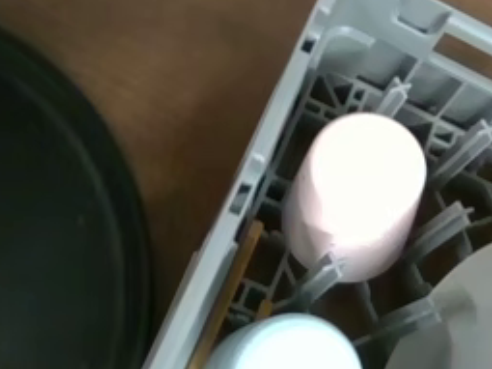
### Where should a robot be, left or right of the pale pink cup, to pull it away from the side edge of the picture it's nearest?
left

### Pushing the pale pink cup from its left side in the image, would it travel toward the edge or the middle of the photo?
the edge

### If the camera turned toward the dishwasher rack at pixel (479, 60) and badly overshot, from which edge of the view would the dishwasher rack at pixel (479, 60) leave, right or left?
left

